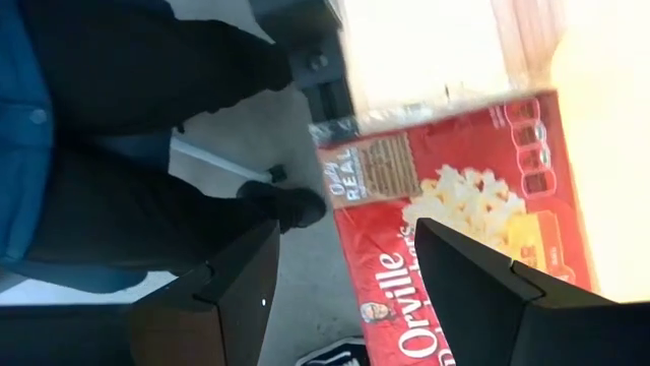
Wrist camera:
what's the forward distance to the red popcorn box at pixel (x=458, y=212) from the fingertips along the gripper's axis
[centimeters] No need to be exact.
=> 5
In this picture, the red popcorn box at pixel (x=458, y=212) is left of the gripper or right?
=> right
